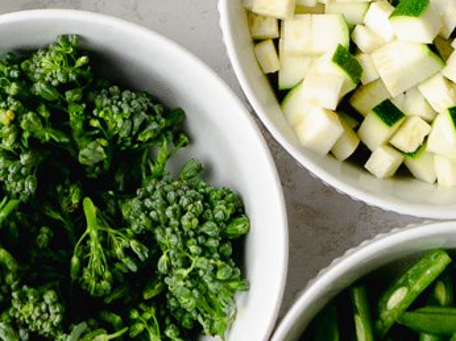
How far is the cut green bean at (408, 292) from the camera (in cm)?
48.4
